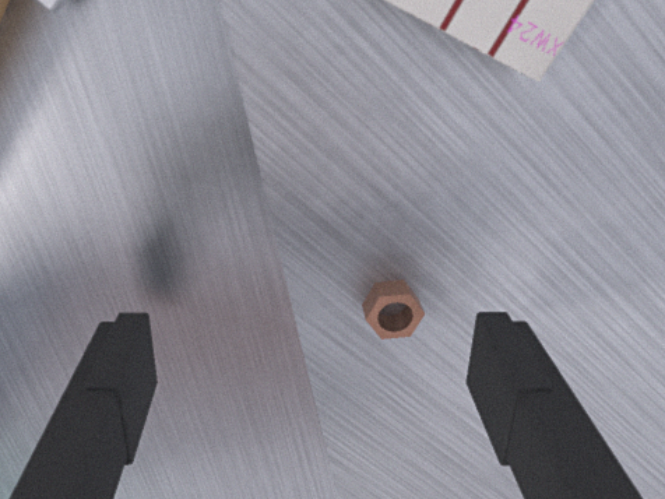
How far apart, point to point, are the point at (144, 134) and the nut at (397, 320)? Reply in plain English.
It's about 78 mm.
How far apart, point to point, are the point at (359, 18) and the point at (658, 51)? Reply in plain English.
It's about 65 mm.
How far apart, point to point, are the point at (292, 432) and the point at (129, 297)? Reply in plain English.
It's about 63 mm.
